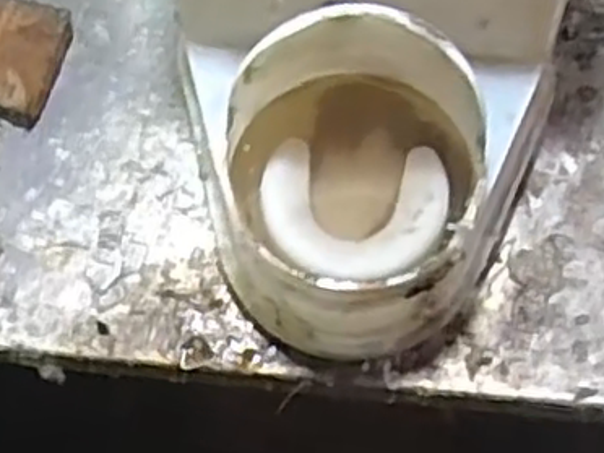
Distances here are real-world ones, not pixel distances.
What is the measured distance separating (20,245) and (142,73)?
0.086 metres

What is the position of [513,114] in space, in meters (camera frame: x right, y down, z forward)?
(0.073, -0.038, 0.359)

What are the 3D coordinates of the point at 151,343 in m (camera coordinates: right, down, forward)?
(-0.056, 0.043, 0.383)

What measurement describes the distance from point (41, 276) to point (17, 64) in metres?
0.086

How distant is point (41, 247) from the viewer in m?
0.398

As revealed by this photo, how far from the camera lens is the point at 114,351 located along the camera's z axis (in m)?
0.382

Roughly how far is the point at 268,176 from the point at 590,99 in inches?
5.58

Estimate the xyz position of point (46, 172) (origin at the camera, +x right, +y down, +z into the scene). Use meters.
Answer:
(-0.100, -0.021, 0.409)

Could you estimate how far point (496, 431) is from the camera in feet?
2.310

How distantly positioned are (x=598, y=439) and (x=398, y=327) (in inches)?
14.25

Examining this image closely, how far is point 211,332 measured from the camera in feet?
1.260

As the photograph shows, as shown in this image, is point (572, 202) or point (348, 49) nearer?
point (348, 49)

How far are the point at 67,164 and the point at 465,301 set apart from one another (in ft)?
0.538

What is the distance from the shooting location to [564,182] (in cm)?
40.3

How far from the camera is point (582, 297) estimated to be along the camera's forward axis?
38.6 centimetres

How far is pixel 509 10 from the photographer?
34.1cm

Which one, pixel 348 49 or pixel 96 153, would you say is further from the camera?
pixel 96 153

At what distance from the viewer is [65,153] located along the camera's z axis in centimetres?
41.3

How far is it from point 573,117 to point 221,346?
0.545ft

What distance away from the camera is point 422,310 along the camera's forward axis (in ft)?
1.187
